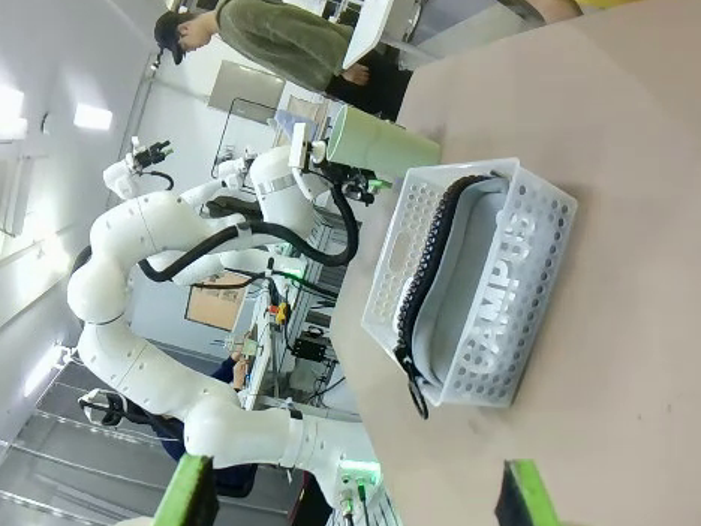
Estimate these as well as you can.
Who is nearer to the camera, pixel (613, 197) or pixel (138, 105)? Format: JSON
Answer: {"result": "pixel (613, 197)"}
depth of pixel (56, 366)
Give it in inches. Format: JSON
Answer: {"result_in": 152.4}
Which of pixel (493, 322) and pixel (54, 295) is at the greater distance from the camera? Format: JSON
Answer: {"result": "pixel (54, 295)"}
